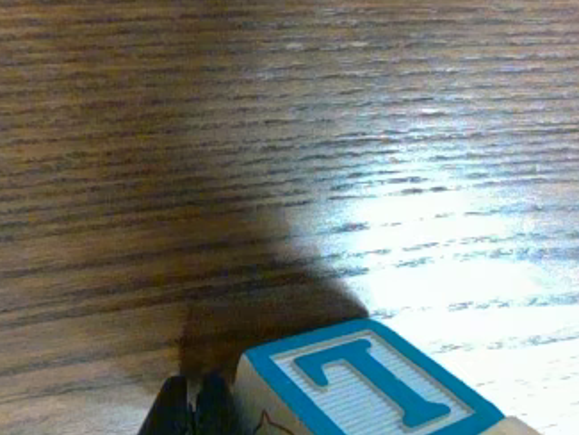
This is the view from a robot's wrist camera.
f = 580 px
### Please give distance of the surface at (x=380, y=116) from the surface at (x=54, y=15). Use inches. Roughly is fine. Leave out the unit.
2

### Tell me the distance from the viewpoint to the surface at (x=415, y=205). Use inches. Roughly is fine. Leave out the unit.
4

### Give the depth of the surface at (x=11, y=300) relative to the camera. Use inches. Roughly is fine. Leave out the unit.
3

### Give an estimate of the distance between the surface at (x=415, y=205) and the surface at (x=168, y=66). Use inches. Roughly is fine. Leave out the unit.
2

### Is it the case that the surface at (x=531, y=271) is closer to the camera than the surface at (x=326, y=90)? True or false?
false

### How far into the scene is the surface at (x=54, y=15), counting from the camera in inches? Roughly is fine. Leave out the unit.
3

